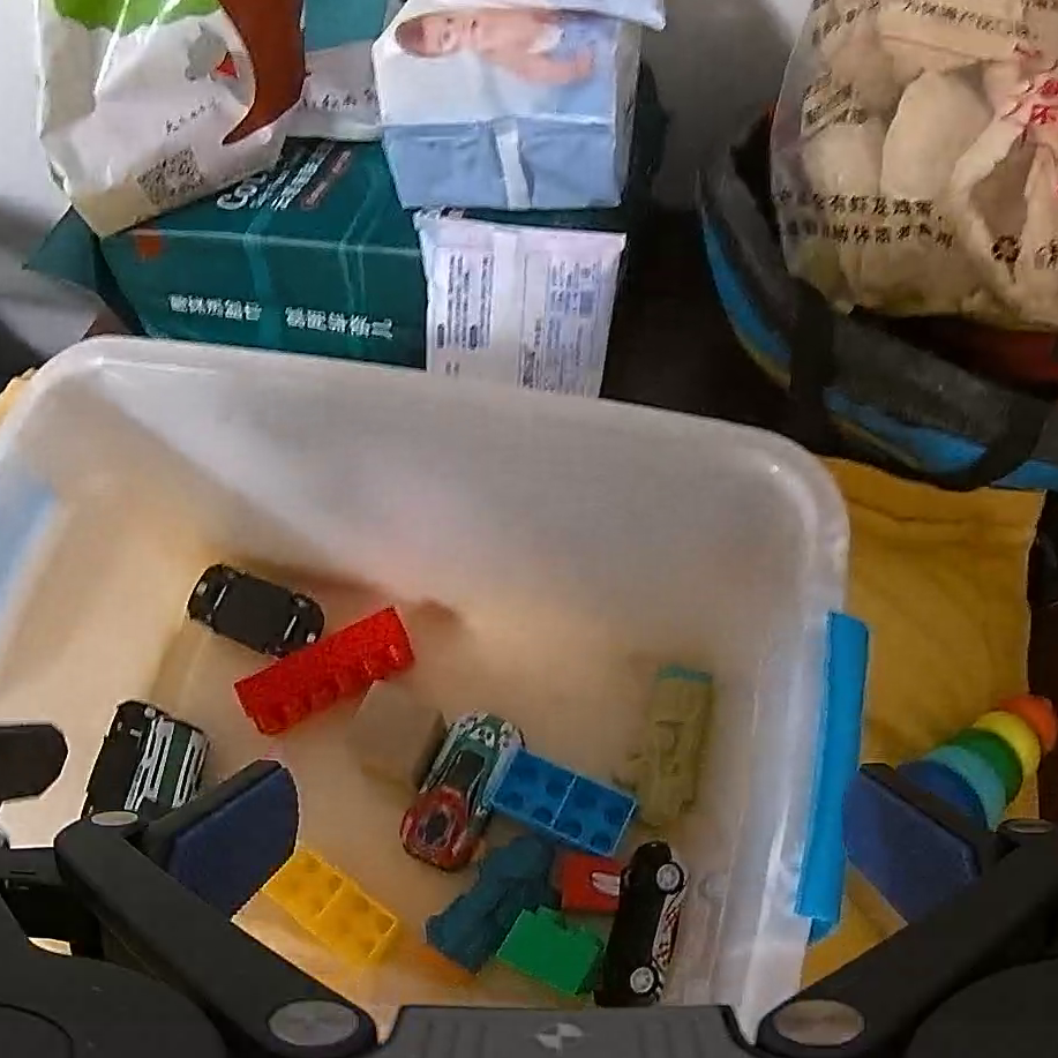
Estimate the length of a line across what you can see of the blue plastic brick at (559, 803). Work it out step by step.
Real size ≈ 5.0 cm
Edges: (503, 778), (624, 832)
Size in the image = sqrt((624 - 503)^2 + (832 - 778)^2) = 133 px
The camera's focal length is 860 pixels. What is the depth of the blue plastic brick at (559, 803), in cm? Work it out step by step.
Distance = focal length * real size / size in the image = 860 * 5.0 / 133 = 32.3 cm
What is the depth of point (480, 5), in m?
0.29
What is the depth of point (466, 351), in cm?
35.0
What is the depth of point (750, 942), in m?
0.18
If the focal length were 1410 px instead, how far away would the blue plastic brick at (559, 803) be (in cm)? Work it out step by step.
Distance = focal length * real size / size in the image = 1410 * 5.0 / 133 = 53.0 cm
